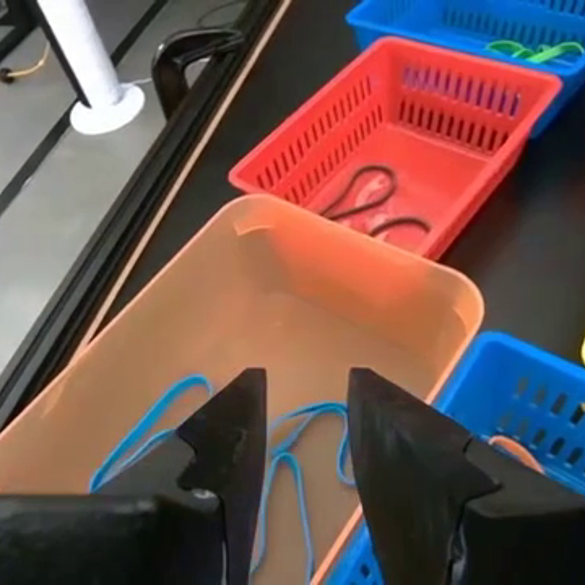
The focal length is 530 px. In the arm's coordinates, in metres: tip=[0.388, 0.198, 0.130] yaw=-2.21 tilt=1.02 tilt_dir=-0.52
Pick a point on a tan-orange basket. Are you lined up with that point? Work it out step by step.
Tan-orange basket: pixel (275, 325)
Spot straight below the gripper: (355, 542)
Error right in the picture ~ -0.030 m
Error up in the picture ~ 0.109 m
Picture right, in the arm's axes = (cos(yaw), sin(yaw)) = (cos(-2.21), sin(-2.21)) = (-0.597, -0.803)
Picture up, in the arm's axes = (-sin(yaw), cos(yaw)) = (0.803, -0.597)
Move = error right * picture right + error up * picture up = -0.030 * (-0.597, -0.803) + 0.109 * (0.803, -0.597) = (0.105, -0.041) m
Goal = tip + move = (0.388, 0.198) + (0.105, -0.041) = (0.493, 0.157) m
Length of the move = sqrt(0.105**2 + (-0.041)**2) = 0.113 m
Lined up (within 0.02 m)? 0.113 >= 0.02, so no
